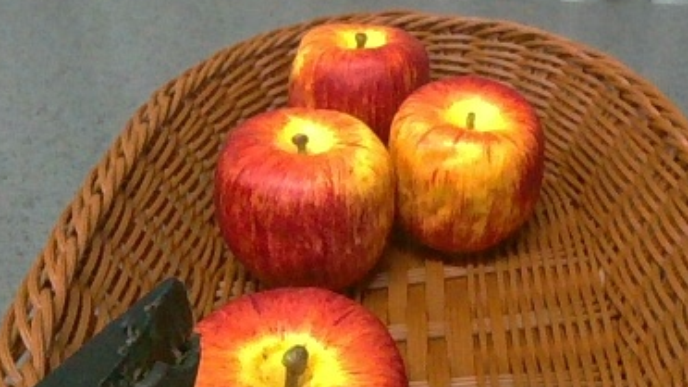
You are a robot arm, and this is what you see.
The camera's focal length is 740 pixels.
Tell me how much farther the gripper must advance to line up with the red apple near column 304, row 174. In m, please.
Something like 0.145 m.
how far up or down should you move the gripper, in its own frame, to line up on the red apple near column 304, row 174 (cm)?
It's 7.7 cm down.
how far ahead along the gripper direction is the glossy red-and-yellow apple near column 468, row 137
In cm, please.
It's 17.4 cm.
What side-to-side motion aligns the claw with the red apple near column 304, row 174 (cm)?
Looks like 5.0 cm left.
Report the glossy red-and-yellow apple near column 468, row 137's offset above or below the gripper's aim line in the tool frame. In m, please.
It's 0.079 m down in the gripper's frame.
